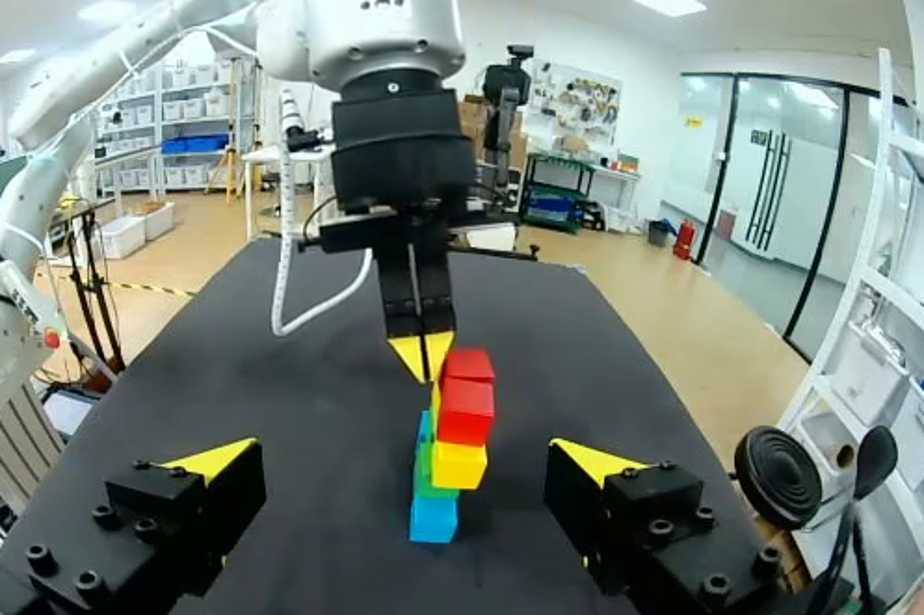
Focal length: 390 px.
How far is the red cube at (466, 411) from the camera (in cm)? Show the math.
Physical size ≈ 3.9 cm
Edge pixels: (463, 445), (470, 382)
Apparent size = √((470 − 463)² + (445 − 382)²) = 63 px
Distance from the camera = focal length × physical size / apparent size = 390 × 3.9 / 63 = 24.1 cm
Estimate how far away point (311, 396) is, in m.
0.377
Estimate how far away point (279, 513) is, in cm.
25.4
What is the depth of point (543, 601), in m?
0.206
